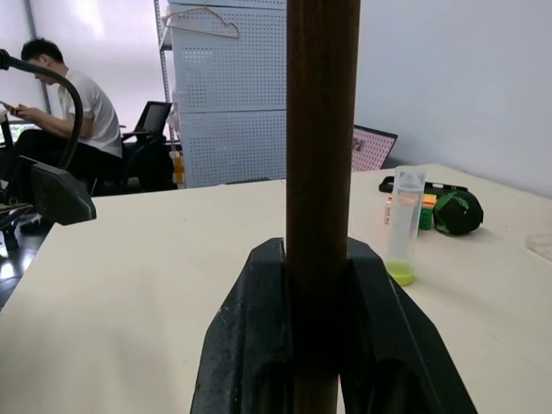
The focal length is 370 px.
Q: please estimate depth for the rod @ (321, 177)
Use centimeters. Format: JSON
A: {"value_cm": 6.8}
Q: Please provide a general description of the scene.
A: A dark gripper holds a brown, upright cylindrical object in front of a pale tabletop. Several small items, including a clear container and a dark green and black object, rest on the right side of the table. In the background, a person in a white shirt sits to the left of a light-coloured panel.
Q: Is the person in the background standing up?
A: No, the person is seated.
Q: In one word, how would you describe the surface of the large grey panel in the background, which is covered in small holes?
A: Perforated
